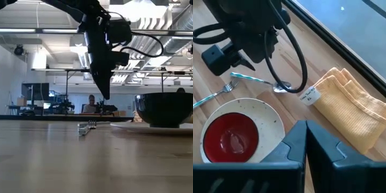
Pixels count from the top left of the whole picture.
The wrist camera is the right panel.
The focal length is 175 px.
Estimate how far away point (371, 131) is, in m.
0.40
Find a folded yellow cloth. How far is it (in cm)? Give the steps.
Location: (351, 107)
Opposite edges: (322, 77), (380, 134)
Size in the image = √((380 - 322)² + (134 - 77)²) = 81 px
Physical size ≈ 19.2 cm
Distance from the camera = focal length × physical size / size in the image = 175 × 19.2 / 81 = 41.5 cm
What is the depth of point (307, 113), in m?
0.46
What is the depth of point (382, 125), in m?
0.40
